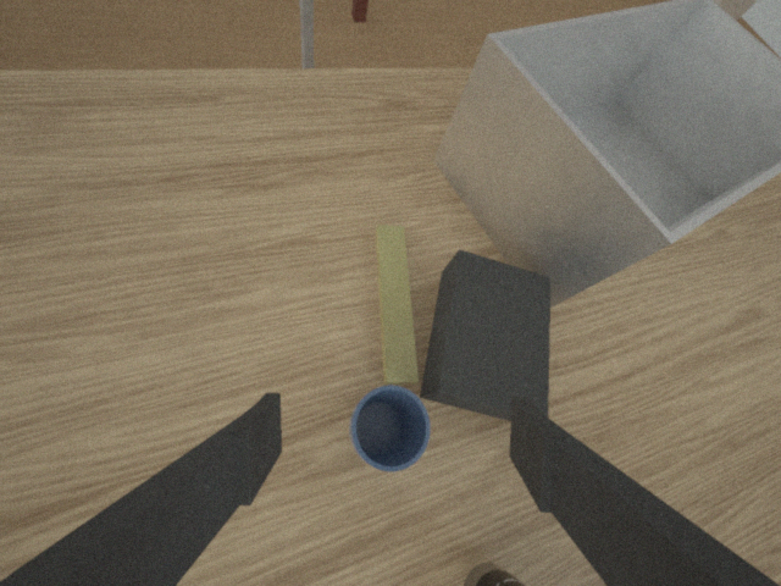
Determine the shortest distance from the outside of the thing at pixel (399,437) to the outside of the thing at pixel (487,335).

approximately 1.6 centimetres

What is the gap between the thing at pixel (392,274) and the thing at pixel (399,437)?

approximately 1.0 centimetres

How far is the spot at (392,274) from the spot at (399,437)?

approximately 14.1 centimetres

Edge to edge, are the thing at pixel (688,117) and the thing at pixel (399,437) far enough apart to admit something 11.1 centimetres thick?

yes

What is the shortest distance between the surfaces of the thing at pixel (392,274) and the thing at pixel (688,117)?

approximately 8.9 centimetres

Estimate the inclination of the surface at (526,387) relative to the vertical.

approximately 90 deg

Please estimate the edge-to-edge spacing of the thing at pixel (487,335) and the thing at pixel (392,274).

approximately 0.6 centimetres

